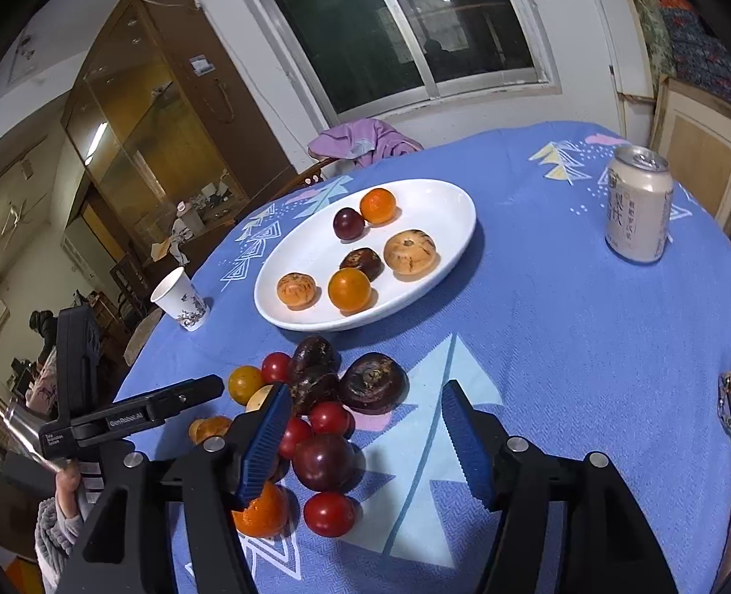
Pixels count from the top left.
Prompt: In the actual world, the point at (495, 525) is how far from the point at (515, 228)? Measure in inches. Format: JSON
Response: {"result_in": 10.5}

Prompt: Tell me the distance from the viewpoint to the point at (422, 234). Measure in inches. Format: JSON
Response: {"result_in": 10.3}

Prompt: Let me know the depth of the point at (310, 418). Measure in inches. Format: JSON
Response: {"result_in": 7.6}

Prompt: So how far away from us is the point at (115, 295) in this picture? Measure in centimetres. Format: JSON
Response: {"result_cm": 316.3}

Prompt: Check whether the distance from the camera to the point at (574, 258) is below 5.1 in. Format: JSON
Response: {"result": false}

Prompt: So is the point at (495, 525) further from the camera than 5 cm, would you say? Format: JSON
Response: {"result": true}

